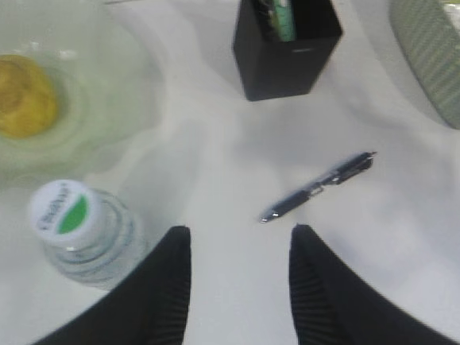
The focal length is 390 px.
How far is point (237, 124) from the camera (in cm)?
41.2
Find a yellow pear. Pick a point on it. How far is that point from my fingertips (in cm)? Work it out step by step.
Where the fingertips would meet: at (241, 254), depth ≈ 12.0 cm
Yellow pear: at (15, 96), depth ≈ 32.0 cm
Forward = object depth - fingertip depth = 32.0 - 12.0 = 20.0 cm
Right of the fingertips ≈ -18.0 cm
Down from the fingertips ≈ -7.6 cm
Total distance = √(forward² + right² + down²) = √(20.0² + (-18.0)² + (-7.6)²) = 28.0 cm
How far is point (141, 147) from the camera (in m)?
0.389
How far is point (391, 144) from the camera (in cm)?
42.8
